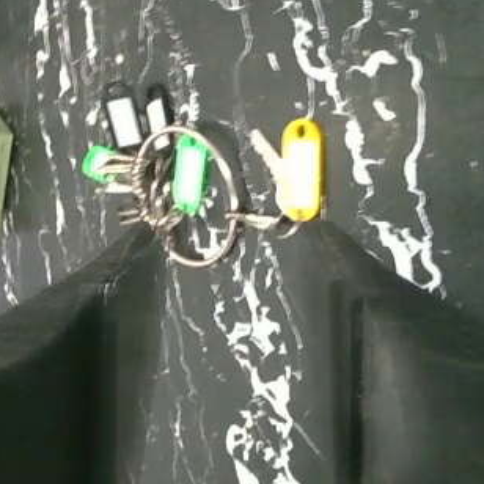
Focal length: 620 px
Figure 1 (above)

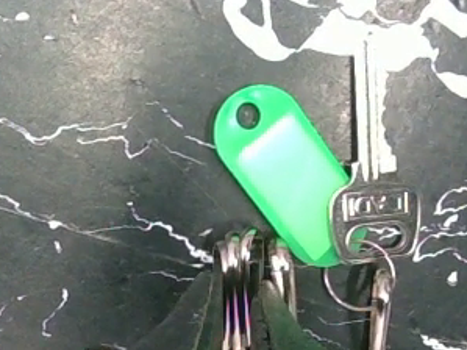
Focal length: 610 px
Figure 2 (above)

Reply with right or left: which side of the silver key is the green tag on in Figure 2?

left

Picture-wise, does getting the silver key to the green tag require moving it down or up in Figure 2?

up

